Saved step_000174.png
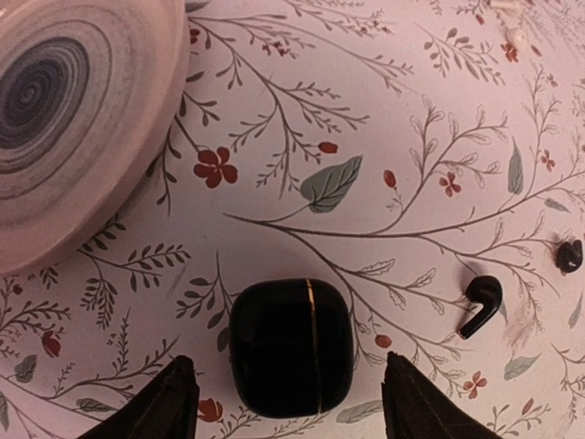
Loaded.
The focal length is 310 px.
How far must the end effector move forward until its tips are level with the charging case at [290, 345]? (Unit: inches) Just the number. 0.3
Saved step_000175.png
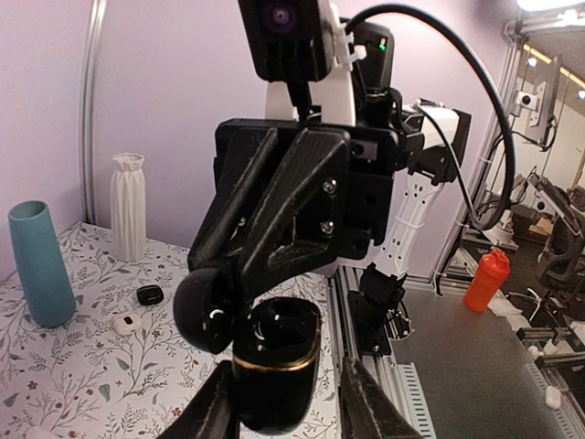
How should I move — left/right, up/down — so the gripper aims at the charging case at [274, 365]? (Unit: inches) 0.1 left, 1.0 up
